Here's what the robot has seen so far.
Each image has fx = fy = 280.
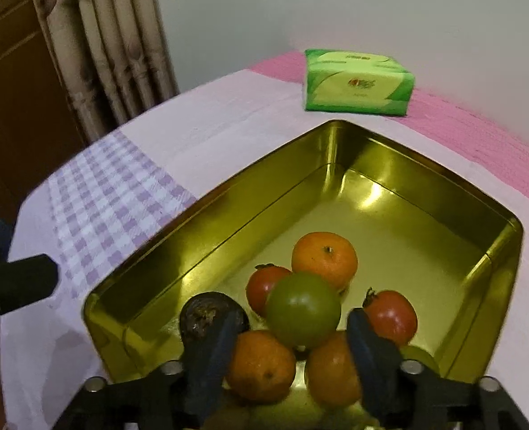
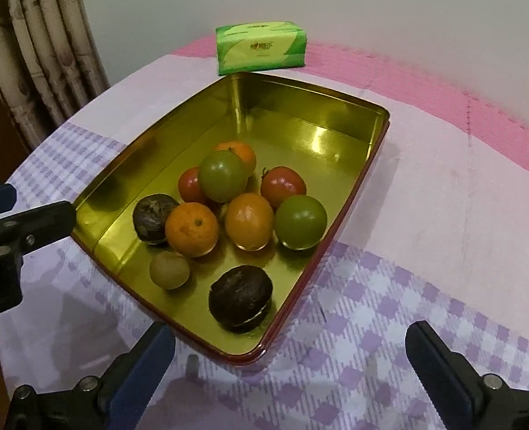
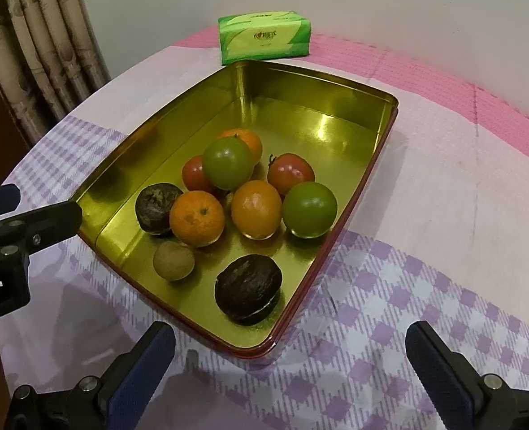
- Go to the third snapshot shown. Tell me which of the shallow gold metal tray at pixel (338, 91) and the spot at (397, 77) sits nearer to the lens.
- the shallow gold metal tray at pixel (338, 91)
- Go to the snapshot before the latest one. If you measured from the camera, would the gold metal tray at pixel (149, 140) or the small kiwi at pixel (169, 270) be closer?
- the small kiwi
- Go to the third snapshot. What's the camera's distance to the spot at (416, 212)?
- 7.6 in
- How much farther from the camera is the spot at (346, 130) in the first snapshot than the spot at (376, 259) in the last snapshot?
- 1.7 in
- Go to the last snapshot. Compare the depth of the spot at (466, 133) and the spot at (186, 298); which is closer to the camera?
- the spot at (186, 298)
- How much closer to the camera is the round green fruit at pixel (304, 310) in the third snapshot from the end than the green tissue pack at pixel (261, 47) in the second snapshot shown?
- 9.3 in
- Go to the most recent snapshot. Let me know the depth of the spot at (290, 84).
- 10.3 in
